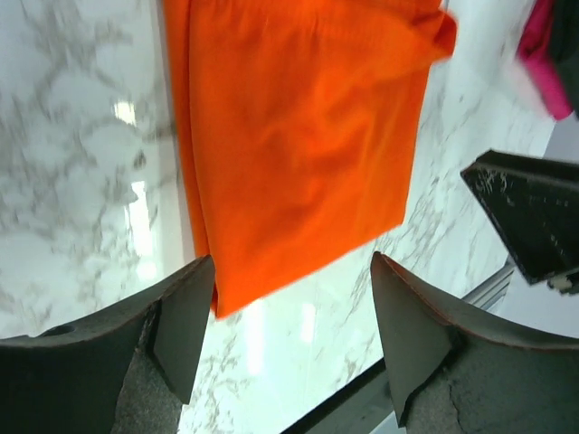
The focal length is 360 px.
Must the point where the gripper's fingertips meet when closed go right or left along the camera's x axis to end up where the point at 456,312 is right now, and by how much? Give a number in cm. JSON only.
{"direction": "right", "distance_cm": 4.1}

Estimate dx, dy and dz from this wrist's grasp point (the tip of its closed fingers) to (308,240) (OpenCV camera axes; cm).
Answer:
(1.0, -0.5, 7.0)

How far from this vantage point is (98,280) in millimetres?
172

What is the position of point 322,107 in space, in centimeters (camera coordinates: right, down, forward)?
(1.5, -6.0, 19.1)

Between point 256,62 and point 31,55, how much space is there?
0.086 metres

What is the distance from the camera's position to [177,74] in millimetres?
154

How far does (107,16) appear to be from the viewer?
137mm

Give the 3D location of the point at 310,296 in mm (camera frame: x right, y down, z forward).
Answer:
(13, 64, 294)

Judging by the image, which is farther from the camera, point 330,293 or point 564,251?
point 330,293

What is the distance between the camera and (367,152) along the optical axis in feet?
0.767

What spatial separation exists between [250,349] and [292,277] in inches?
3.20

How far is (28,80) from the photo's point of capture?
0.422ft

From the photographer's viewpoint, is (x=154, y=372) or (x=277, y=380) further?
(x=277, y=380)

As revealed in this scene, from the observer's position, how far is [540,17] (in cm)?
35.9

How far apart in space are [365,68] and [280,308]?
17.9 cm

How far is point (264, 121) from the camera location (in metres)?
0.174

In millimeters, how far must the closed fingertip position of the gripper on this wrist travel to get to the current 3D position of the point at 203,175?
61

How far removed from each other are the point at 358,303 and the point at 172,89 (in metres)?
0.267

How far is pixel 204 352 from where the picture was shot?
23.7cm

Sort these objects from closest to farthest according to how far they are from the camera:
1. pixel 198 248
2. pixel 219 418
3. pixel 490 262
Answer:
pixel 198 248 < pixel 219 418 < pixel 490 262

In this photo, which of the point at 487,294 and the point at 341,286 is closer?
the point at 341,286

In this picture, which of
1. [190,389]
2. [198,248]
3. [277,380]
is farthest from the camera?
[277,380]

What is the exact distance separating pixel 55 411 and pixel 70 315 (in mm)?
133

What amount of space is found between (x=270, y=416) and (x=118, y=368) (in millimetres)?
292

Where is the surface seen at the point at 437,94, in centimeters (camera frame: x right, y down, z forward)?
(12.5, -10.9, 30.8)

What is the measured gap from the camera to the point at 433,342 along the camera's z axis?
81 millimetres

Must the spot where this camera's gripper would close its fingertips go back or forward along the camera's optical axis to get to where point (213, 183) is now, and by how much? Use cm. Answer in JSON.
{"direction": "forward", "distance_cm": 2.4}
